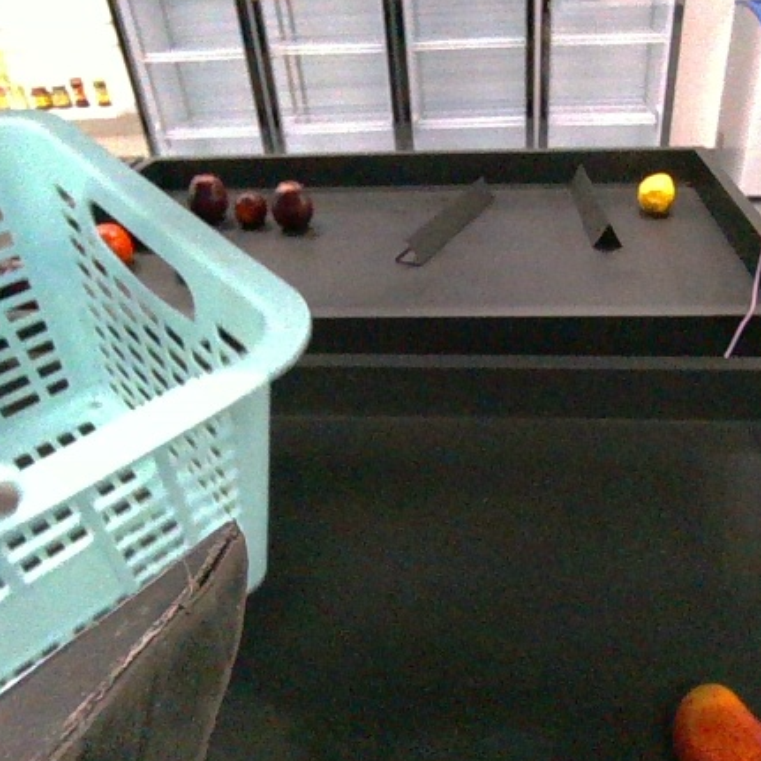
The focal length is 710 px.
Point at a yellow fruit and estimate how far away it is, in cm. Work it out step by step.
Location: (655, 195)
Edges: (655, 173), (655, 218)
Span in pixels = 218 - 173 = 45 px
True span ≈ 8.2 cm
Depth = focal length * true span / span in pixels = 710 * 8.2 / 45 = 129.4 cm
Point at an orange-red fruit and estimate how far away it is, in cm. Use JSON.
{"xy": [744, 753], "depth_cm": 43.4}
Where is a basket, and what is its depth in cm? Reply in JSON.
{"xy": [89, 406], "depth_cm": 51.5}
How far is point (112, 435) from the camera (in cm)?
25.6
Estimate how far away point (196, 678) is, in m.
0.083
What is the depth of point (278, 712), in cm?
51.1
